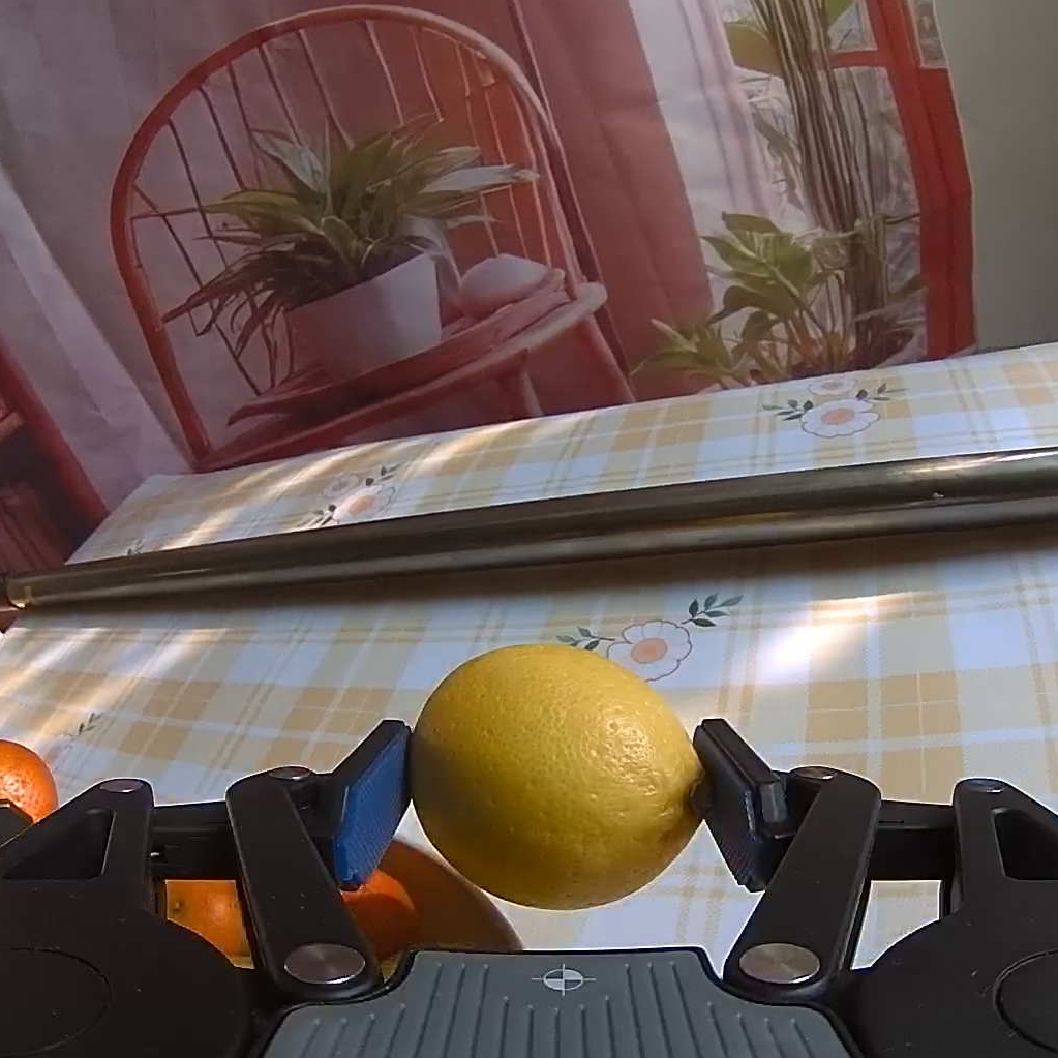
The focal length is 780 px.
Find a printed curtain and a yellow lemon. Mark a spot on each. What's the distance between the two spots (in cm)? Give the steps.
Printed curtain: pixel (382, 142), depth ≈ 57.5 cm
Yellow lemon: pixel (555, 773), depth ≈ 11.4 cm
Offset across the image ≈ 41.0 cm
Depth offset = 57.5 - 11.4 = 46.1 cm
Straight-line distance = √(offset across the image² + depth offset²) = √(41.0² + 46.1²) = 61.7 cm
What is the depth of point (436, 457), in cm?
45.6
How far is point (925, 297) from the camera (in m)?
0.811
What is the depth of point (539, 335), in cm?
71.0
